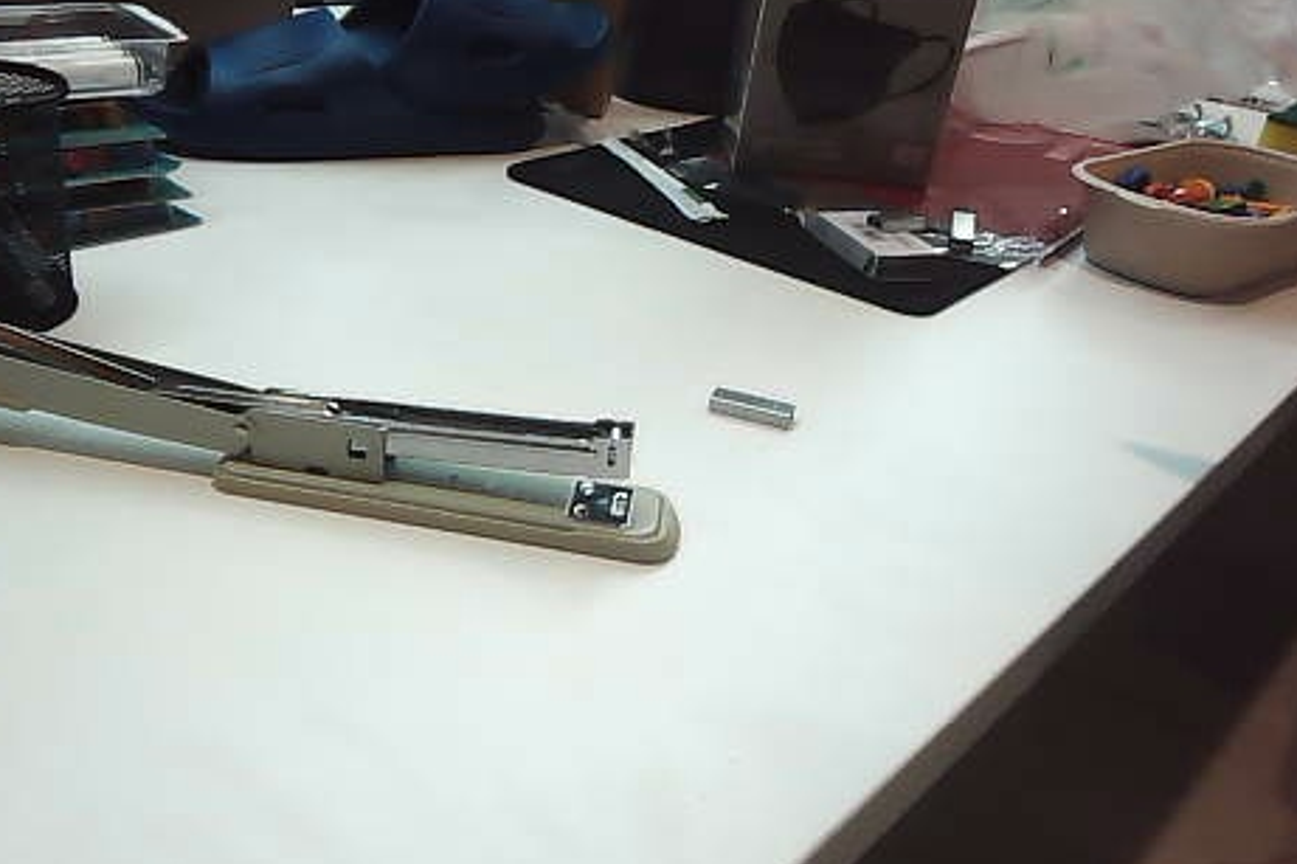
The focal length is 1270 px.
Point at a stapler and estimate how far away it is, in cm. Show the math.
Position in the image: (530, 479)
Edges: (255, 497), (275, 389)
Span in pixels = √((275 − 255)² + (497 − 389)²) = 110 px
True span ≈ 3.9 cm
Distance from the camera = focal length × true span ÷ span in pixels = 1270 × 3.9 ÷ 110 = 45.0 cm
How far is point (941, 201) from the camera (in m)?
0.79
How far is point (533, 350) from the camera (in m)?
0.57
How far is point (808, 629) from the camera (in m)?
0.40
